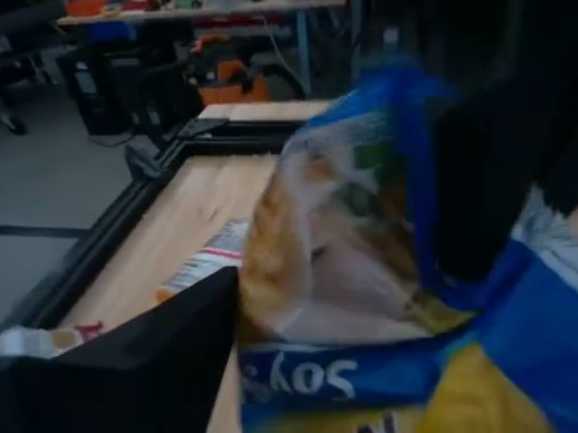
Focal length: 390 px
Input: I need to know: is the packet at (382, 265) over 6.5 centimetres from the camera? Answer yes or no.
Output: yes
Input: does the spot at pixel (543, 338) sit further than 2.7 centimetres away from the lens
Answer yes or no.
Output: yes
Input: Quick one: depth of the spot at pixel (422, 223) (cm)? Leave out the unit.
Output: 8.2
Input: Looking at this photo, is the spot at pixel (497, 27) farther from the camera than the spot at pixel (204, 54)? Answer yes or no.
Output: no
